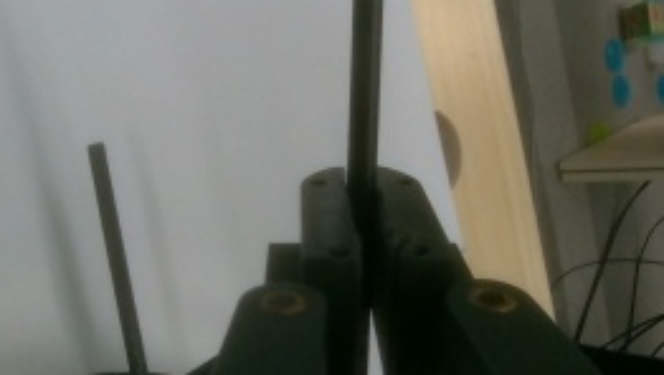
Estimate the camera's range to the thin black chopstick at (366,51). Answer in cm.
9.5 centimetres
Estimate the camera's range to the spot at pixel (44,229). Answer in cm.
16.6 centimetres
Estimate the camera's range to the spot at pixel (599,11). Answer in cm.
171.0 centimetres
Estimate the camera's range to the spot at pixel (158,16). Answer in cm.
18.9 centimetres
